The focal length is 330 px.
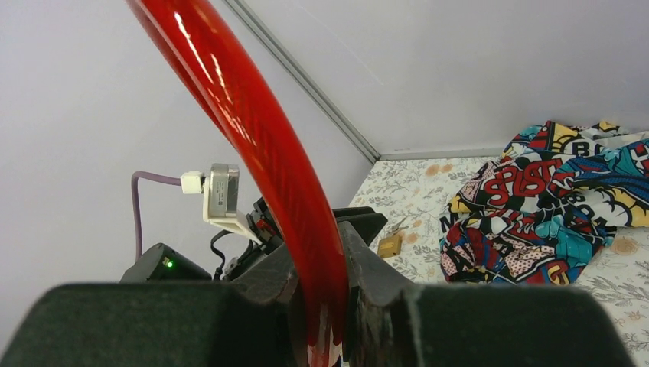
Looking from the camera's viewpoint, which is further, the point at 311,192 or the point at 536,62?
the point at 536,62

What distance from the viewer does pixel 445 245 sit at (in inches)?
22.12

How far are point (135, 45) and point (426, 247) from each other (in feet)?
2.519

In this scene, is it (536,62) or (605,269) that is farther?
(536,62)

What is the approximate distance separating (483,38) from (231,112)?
2.027 feet

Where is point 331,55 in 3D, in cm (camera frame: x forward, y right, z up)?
(80.6, 1.0, 32.2)

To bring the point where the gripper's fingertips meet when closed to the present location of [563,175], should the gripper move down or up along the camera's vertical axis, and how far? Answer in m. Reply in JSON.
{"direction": "up", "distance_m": 0.037}

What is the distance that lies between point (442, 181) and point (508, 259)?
0.987 feet

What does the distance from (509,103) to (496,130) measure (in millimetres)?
85

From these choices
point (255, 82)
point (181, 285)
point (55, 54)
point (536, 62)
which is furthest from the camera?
point (55, 54)

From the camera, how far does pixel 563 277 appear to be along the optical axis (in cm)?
46.6

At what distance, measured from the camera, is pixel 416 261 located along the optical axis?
68.7cm

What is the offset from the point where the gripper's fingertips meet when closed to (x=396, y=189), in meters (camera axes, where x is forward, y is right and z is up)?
(0.734, 0.185, 0.011)

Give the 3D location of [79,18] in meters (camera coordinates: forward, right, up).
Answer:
(0.664, -0.504, 0.342)

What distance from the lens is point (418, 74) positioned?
70.7cm

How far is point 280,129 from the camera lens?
0.070 m

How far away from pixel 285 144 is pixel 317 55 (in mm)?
830

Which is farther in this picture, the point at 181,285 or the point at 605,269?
the point at 605,269

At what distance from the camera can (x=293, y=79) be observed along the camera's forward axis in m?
0.931

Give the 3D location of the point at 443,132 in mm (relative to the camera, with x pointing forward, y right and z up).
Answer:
(815, 286, 135)

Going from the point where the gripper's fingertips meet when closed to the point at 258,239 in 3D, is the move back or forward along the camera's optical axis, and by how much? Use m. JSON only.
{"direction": "forward", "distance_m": 0.140}

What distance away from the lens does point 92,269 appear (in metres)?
0.696

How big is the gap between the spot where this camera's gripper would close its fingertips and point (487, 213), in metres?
0.457

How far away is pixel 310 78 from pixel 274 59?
0.110 meters

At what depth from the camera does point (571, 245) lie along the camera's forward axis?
1.510 ft

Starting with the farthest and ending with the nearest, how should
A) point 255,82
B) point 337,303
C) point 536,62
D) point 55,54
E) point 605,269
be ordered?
point 55,54
point 536,62
point 605,269
point 337,303
point 255,82

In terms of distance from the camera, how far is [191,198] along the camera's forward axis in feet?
2.619
